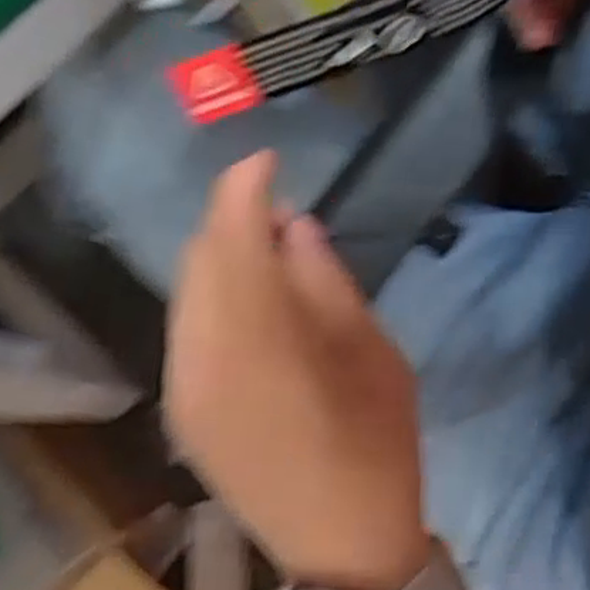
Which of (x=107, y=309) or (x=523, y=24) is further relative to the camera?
(x=107, y=309)

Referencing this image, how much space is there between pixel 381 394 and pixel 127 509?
615mm

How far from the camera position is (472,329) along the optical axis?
45.7 centimetres

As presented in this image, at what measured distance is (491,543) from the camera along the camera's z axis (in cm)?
45.5

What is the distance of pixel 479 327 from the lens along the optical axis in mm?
456

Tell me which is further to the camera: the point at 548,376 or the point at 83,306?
the point at 83,306

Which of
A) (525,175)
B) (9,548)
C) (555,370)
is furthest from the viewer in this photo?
(9,548)

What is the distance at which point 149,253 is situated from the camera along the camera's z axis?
594mm

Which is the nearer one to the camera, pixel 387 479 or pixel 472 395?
pixel 387 479

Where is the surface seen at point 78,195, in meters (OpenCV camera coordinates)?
(-0.132, -0.061, 0.565)

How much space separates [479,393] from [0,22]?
0.274m

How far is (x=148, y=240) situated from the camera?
0.588 meters

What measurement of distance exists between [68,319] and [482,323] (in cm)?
64.4

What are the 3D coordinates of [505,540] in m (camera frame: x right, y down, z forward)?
(0.102, 0.119, 0.450)

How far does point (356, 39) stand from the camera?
27.4 centimetres

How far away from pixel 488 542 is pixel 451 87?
0.237 m

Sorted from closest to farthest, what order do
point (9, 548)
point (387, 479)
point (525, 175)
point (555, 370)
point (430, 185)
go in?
point (387, 479) → point (430, 185) → point (555, 370) → point (525, 175) → point (9, 548)

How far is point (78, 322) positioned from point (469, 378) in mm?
647

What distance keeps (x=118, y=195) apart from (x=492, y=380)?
0.260 m

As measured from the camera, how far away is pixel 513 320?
45.2 centimetres

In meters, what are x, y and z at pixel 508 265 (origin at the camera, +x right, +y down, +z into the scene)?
(0.109, -0.015, 0.462)

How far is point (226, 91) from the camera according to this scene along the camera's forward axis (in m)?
0.288

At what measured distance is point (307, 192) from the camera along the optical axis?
58.4 cm
